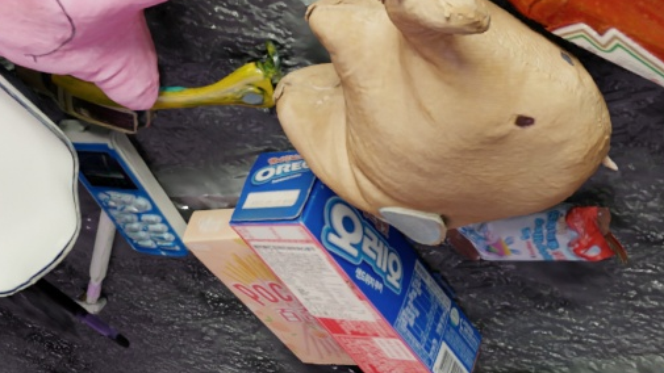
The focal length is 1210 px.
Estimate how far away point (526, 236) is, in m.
0.64
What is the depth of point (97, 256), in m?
0.89
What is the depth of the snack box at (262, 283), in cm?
80.7
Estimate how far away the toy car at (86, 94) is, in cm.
69.6
